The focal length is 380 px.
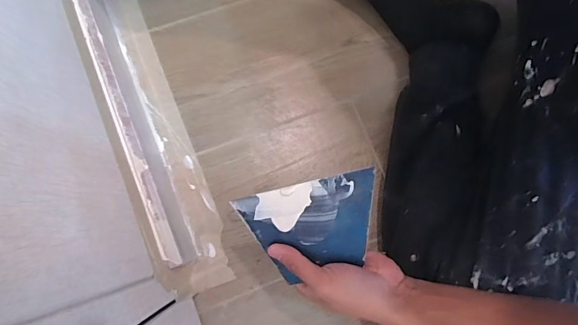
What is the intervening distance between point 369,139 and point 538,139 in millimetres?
214

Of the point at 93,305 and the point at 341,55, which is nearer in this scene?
the point at 93,305

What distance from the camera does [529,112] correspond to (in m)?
0.405

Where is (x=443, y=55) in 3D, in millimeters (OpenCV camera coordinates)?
(206, -143, 509)

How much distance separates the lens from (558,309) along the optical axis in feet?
1.162

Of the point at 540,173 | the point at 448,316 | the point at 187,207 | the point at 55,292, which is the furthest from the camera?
the point at 187,207

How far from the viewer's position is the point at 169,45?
0.564 metres

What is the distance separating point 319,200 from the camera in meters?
0.379

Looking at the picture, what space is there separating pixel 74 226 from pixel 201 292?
0.265m

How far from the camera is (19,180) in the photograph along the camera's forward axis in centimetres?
22.4

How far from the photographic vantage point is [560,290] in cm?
38.4

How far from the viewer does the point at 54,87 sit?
32.1 cm

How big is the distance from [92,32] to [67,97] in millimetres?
170

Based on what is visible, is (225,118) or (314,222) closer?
(314,222)

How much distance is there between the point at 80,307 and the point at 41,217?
0.059m

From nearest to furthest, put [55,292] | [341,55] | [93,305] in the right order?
1. [55,292]
2. [93,305]
3. [341,55]

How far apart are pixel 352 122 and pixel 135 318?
38.4cm

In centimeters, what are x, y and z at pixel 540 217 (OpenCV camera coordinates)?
(25.3, 5.6, 38.5)

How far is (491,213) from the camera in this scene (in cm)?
40.4

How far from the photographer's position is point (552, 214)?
0.383 metres

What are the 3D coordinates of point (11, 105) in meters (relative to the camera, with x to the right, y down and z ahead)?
(-0.178, -0.037, 0.244)

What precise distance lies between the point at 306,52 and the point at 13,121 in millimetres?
416

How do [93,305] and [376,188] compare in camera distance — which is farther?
[376,188]
